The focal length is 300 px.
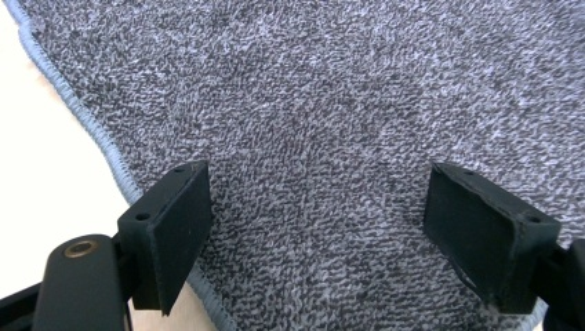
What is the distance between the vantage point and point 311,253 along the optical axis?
0.340 feet

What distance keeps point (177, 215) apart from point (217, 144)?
51mm

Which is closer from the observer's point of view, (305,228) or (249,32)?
(305,228)

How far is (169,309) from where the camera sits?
0.07 m

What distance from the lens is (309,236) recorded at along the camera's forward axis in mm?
106

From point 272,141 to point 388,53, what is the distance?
0.214ft

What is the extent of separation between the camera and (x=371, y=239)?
105mm

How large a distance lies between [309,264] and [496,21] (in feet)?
0.45

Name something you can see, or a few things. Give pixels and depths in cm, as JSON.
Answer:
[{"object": "stitched hem", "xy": [88, 130], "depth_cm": 11.9}]

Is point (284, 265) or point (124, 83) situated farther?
point (124, 83)

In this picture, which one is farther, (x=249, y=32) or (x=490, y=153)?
(x=249, y=32)

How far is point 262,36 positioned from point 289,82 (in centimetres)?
2.7

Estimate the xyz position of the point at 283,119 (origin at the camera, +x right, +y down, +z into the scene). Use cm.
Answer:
(-0.4, -1.9, 12.1)

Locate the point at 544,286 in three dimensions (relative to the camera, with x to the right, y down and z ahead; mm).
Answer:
(52, 25, 62)

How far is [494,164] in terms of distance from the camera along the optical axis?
0.10 metres

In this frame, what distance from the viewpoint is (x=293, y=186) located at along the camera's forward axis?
0.11 metres

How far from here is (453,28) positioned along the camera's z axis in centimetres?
13.5

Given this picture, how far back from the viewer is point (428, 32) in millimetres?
135
